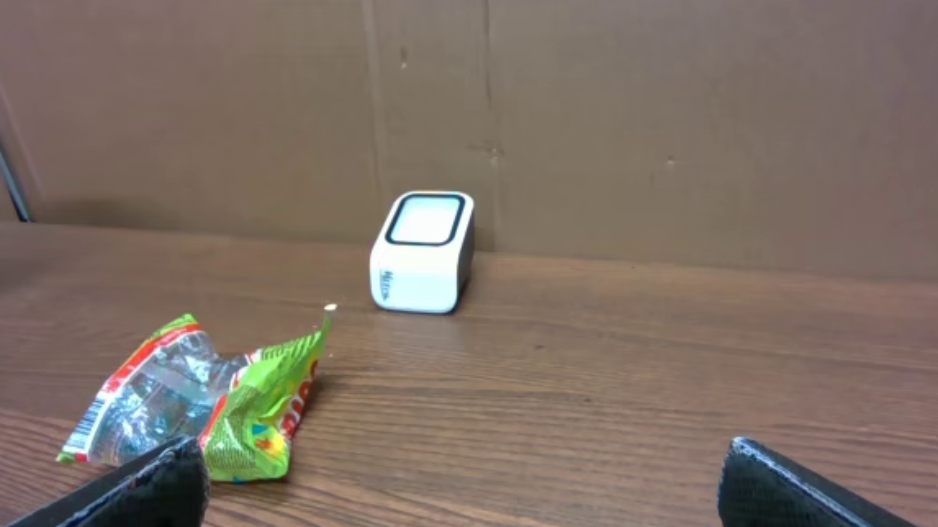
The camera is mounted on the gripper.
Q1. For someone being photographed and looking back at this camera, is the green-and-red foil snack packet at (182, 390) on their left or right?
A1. right

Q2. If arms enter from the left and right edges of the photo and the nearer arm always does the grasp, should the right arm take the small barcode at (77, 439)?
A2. no

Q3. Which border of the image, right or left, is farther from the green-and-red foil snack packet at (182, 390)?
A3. right

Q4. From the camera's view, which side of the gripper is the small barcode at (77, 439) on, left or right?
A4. left

